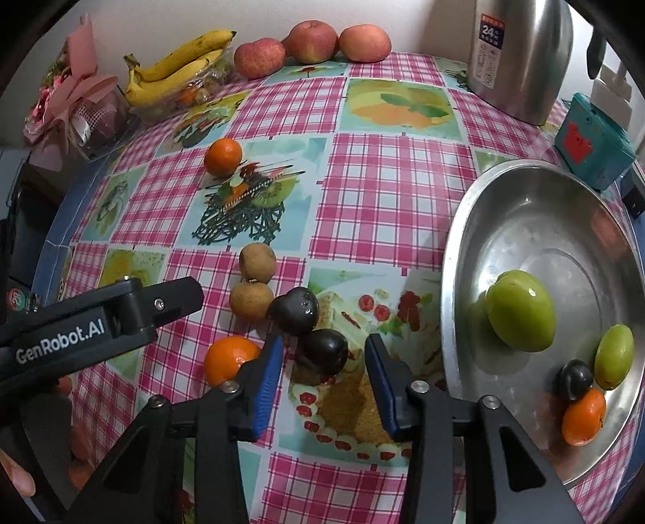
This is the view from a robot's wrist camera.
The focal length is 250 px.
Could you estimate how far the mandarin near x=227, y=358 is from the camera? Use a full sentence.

The camera is separated from the mandarin near x=227, y=358 by 114 millimetres.

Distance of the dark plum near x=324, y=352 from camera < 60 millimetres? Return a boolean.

false

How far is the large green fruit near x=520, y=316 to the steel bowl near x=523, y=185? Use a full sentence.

Measured point to point, the large green fruit near x=520, y=316 and the steel bowl near x=523, y=185 are 105 millimetres apart.

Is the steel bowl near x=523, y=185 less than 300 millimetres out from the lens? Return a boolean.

true

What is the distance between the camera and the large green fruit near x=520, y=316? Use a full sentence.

In this image, the depth of the large green fruit near x=520, y=316 is roughly 94 millimetres.

